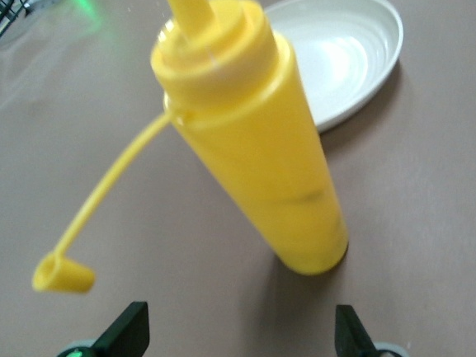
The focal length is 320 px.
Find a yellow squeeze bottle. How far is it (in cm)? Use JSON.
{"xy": [226, 72], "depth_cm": 8.9}
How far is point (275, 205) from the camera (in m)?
0.138
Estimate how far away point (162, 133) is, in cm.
34.1
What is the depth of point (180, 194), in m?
0.282
